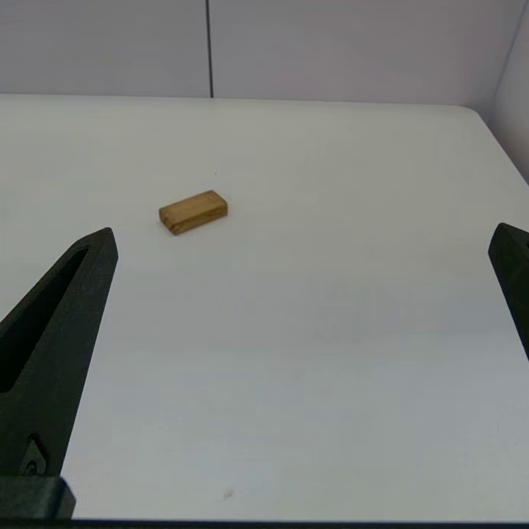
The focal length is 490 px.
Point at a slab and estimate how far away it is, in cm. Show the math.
Location: (193, 211)
Opposite edges: (163, 223), (225, 201)
Size in the image = √((225 - 163)² + (223 - 201)²) = 66 px
Real size ≈ 6.9 cm
Depth = focal length × real size / size in the image = 490 × 6.9 / 66 = 51.2 cm
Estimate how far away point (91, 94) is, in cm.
70.4
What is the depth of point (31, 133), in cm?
63.6
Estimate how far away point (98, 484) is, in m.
0.311
